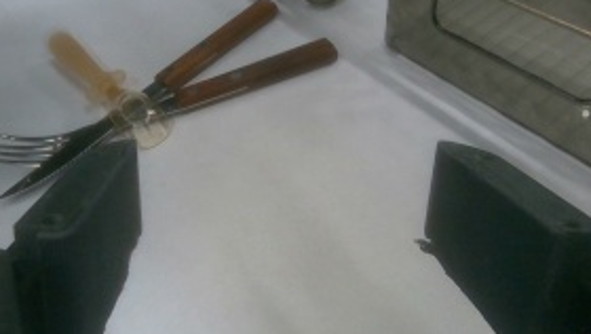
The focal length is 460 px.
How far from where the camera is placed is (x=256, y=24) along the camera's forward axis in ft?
0.968

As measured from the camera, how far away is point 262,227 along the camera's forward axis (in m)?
0.211

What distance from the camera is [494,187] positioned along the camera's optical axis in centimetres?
8.4

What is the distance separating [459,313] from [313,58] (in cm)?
15.3

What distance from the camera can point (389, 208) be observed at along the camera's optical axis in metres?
0.214

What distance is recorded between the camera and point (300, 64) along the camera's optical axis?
265mm

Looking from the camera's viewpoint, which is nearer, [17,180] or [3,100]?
[17,180]

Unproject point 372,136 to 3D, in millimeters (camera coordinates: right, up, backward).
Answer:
(38, 16, -240)

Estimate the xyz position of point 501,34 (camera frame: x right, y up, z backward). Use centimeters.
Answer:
(11.3, 7.4, -26.4)

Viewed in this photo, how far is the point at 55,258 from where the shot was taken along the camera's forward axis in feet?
0.208

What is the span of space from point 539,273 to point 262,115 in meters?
0.192

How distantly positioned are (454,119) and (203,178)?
0.132 m

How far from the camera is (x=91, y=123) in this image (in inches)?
10.11

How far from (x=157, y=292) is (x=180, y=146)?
8.1 centimetres

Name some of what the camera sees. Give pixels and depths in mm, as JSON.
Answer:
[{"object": "pale plastic spoon", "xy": [96, 79], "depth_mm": 267}, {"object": "knife", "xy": [218, 89], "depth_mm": 256}, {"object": "fork", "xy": [34, 142], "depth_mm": 249}]

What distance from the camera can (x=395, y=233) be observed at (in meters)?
0.207

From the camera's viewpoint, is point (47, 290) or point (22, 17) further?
point (22, 17)
